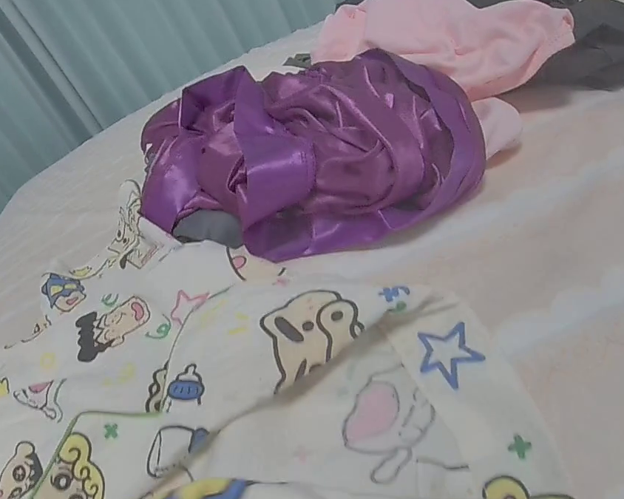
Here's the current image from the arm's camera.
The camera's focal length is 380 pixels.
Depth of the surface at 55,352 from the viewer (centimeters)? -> The distance between the lens and the surface at 55,352 is 21.5cm.
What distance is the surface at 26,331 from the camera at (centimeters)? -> Relative to the camera, the surface at 26,331 sits at a depth of 27.2cm.
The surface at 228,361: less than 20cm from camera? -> Yep
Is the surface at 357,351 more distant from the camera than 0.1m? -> Yep
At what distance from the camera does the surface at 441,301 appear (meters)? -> The camera is separated from the surface at 441,301 by 0.154m.
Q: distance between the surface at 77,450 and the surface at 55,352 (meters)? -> The real-world distance between the surface at 77,450 and the surface at 55,352 is approximately 0.112m.
